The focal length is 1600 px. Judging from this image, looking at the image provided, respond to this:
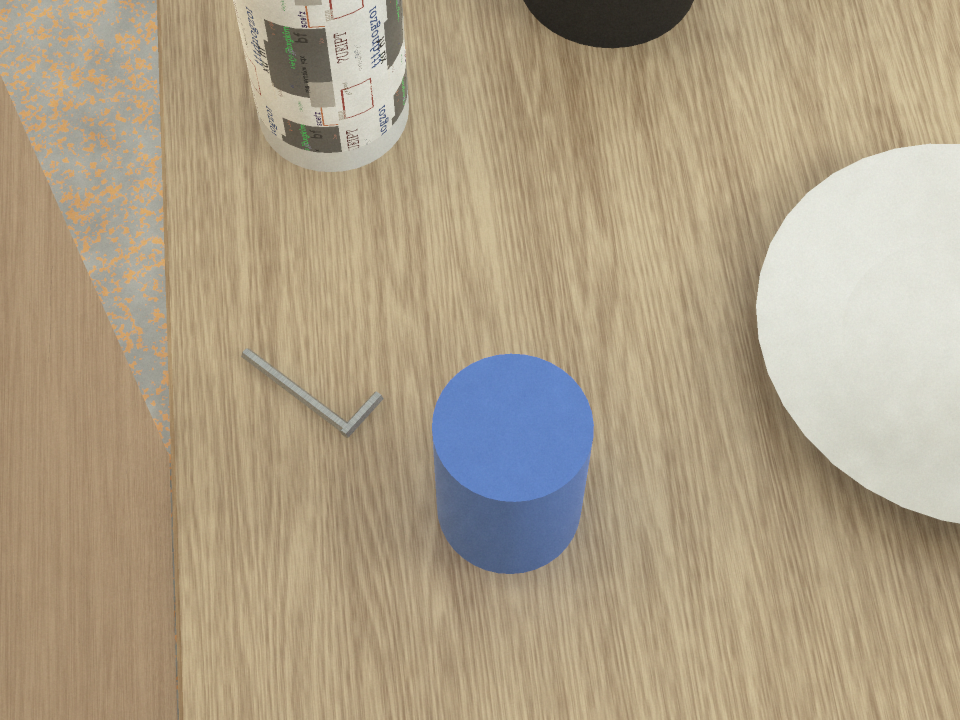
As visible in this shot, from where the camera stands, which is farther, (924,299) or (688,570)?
(924,299)

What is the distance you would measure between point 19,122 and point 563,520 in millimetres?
536

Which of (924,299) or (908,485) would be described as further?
(924,299)

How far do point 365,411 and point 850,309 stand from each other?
20.4cm

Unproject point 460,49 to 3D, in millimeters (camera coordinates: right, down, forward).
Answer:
(-9, -141, 726)

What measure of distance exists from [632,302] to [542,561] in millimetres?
122

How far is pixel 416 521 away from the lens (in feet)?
2.050

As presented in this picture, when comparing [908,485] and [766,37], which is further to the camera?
[766,37]

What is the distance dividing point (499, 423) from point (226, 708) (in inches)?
5.90

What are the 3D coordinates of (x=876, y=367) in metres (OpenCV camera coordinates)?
(0.161, 0.003, 0.650)

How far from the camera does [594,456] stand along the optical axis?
0.637 meters

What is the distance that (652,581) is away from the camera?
61.4 cm

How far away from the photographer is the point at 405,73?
682 mm

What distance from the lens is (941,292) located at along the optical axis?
666 mm

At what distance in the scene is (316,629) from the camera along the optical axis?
0.606 metres

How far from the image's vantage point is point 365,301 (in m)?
0.668

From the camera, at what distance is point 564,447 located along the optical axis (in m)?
0.556

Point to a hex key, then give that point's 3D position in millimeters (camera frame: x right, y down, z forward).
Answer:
[311,400], at (-68, 16, 643)
